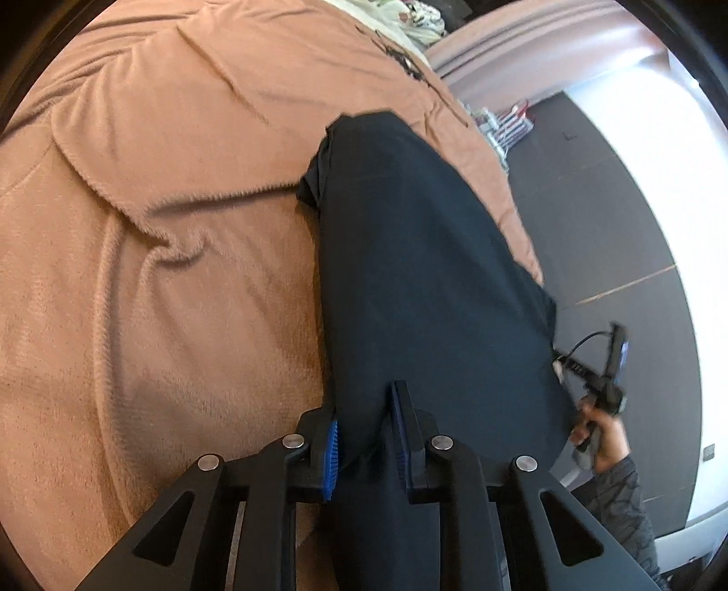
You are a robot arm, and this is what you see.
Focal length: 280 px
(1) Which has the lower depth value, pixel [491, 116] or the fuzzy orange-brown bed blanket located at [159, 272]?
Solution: the fuzzy orange-brown bed blanket located at [159, 272]
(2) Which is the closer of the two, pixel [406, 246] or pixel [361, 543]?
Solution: pixel [361, 543]
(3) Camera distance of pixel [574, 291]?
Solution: 105.3 cm
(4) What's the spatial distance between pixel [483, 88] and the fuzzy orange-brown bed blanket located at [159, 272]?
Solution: 168.9 cm
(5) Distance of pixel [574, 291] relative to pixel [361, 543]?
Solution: 139.8 cm
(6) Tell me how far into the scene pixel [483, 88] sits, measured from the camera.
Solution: 103.2 cm
